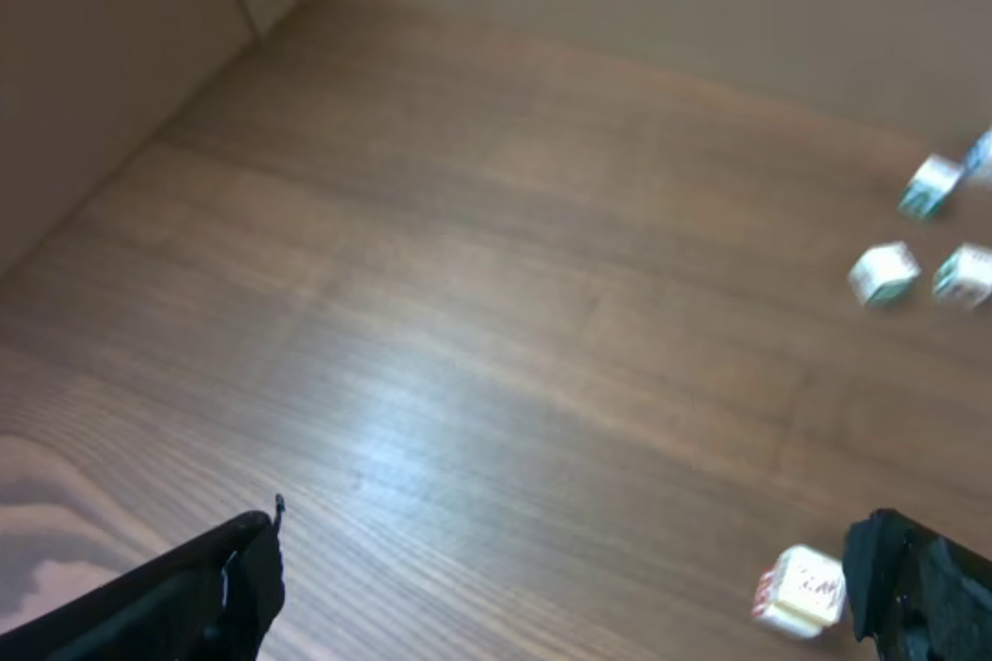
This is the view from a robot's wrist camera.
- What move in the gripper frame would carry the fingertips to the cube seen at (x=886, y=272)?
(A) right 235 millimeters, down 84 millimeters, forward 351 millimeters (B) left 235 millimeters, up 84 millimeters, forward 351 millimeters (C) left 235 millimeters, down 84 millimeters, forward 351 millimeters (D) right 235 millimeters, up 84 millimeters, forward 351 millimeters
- A
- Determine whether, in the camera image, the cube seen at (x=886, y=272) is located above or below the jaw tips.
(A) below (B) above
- B
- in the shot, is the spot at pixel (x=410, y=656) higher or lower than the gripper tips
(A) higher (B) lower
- B
